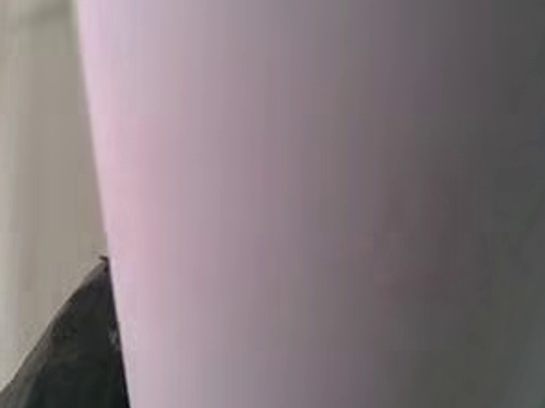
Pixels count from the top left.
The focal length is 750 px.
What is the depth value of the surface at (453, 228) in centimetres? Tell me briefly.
Roughly 5.2 centimeters from the viewpoint.

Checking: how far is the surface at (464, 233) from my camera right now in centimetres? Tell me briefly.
About 5.3 centimeters.

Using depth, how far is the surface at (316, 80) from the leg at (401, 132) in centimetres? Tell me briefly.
Close to 0.7 centimeters.

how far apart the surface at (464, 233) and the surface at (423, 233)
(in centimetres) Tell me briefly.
roughly 0.3 centimeters

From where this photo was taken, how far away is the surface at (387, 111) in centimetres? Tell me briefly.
Somewhere near 4.9 centimeters.

